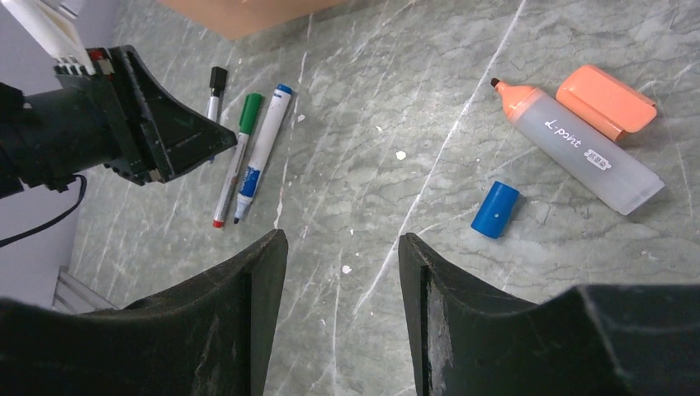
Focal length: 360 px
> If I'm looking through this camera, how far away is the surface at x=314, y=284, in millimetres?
approx. 289 millimetres
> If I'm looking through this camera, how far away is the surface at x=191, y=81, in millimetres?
approx. 445 millimetres
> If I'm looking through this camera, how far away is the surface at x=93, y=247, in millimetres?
approx. 563 millimetres
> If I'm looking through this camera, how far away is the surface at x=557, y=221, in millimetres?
approx. 195 millimetres
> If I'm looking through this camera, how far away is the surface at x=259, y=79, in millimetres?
approx. 366 millimetres
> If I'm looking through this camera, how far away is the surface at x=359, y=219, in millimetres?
approx. 271 millimetres
